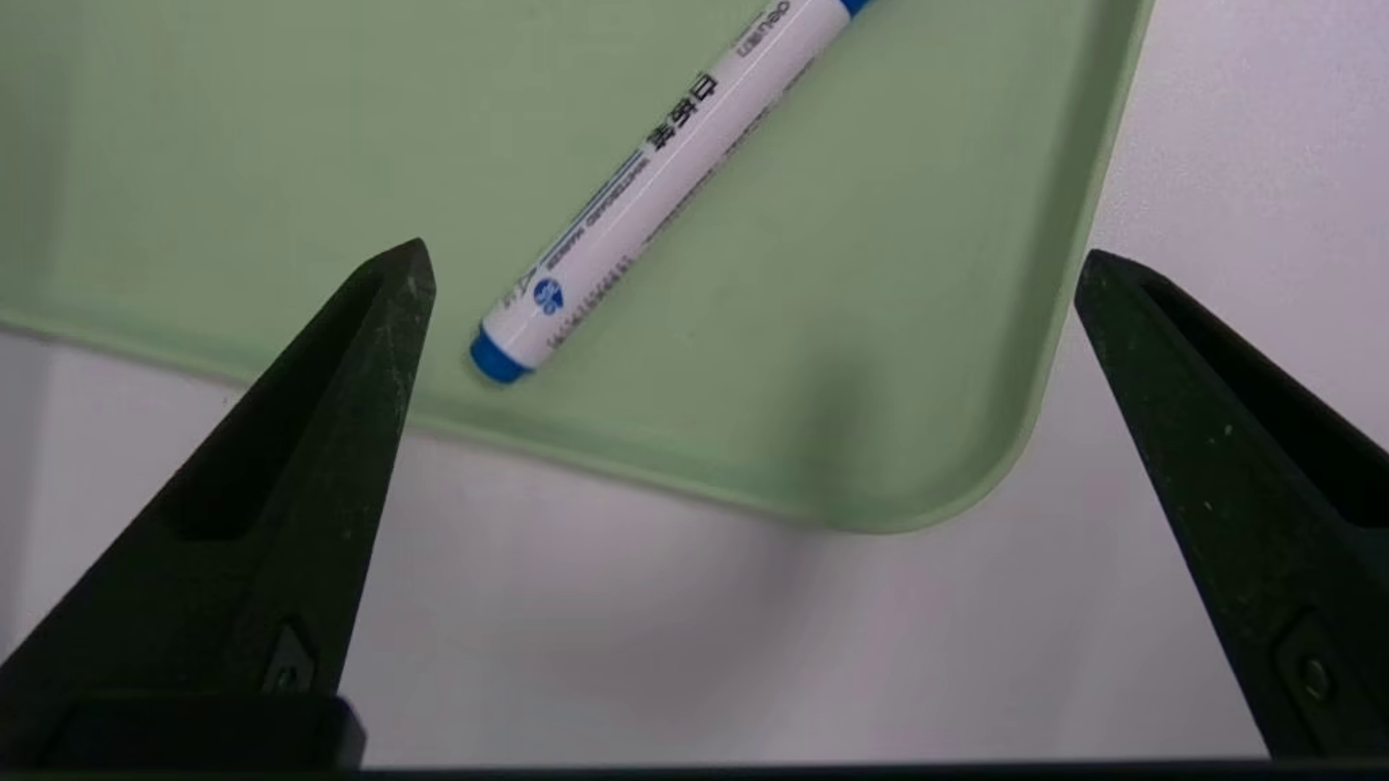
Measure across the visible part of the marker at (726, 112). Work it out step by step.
Actual size ≈ 1.5 cm
Edges: (694, 84), (749, 132)
Size in pixels = √((749 - 694)² + (132 - 84)²) = 73 px
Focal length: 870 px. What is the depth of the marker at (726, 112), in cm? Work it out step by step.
Distance = focal length · actual size / size in pixels = 870 · 1.5 / 73 = 17.9 cm
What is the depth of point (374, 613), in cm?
21.1
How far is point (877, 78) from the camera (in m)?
0.188
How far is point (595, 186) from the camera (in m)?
0.195
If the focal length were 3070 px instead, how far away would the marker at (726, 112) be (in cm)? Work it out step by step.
Distance = focal length · actual size / size in pixels = 3070 · 1.5 / 73 = 63.1 cm
